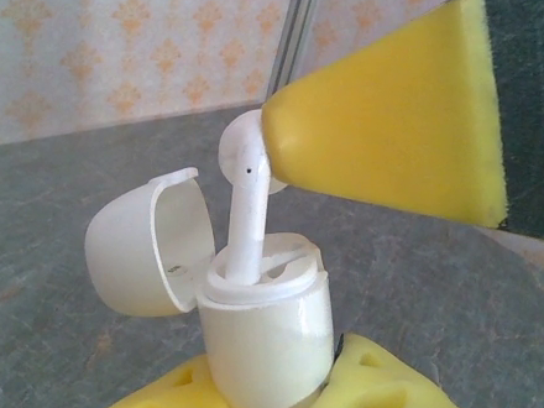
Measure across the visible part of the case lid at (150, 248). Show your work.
Actual size ≈ 2.0 cm
Edge pixels: (134, 189), (168, 315)
Size in pixels = √((168 - 134)² + (315 - 189)²) = 131 px
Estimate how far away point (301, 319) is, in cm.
7.0
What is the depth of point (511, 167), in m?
0.07
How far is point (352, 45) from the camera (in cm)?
86.0
